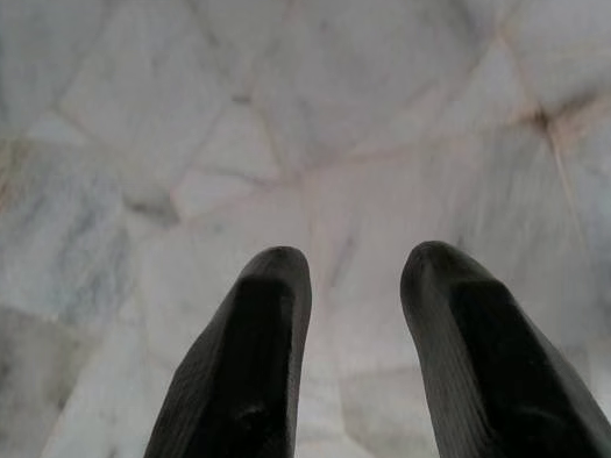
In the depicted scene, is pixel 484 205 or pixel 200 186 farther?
pixel 200 186

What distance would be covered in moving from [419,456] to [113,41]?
2.940ft

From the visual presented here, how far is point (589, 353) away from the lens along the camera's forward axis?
0.617 metres

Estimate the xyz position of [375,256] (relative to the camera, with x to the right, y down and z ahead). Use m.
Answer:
(0.105, 0.042, 0.715)

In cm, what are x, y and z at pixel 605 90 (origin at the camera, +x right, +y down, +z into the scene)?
(41.9, -19.4, 64.6)

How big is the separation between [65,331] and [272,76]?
601 millimetres

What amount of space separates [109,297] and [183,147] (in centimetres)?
30.2

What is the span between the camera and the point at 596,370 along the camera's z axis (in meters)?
0.613

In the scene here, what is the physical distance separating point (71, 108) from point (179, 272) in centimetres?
39.7

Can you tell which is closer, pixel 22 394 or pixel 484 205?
pixel 484 205

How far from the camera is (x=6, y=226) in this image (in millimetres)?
949

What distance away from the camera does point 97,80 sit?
0.915m

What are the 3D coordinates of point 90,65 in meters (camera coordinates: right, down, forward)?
(-0.413, -0.313, 0.921)

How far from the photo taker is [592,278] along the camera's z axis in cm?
62.6

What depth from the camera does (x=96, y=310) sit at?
87.4cm

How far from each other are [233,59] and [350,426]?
0.642 m

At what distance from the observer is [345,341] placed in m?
0.715

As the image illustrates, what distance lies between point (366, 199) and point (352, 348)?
227 mm

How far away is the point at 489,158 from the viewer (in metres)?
0.680

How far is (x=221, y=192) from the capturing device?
0.824 meters

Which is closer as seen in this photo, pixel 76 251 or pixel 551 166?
pixel 551 166
